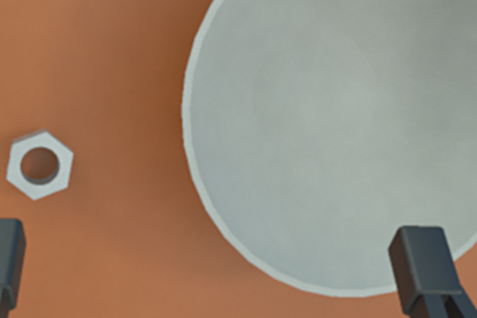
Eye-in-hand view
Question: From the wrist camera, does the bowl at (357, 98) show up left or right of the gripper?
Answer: Right

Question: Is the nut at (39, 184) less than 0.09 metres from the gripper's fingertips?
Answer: No

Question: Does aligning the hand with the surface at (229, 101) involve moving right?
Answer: Yes

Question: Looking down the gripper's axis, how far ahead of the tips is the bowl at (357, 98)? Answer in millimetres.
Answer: 158 millimetres

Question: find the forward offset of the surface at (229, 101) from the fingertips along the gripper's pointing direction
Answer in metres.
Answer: 0.14 metres

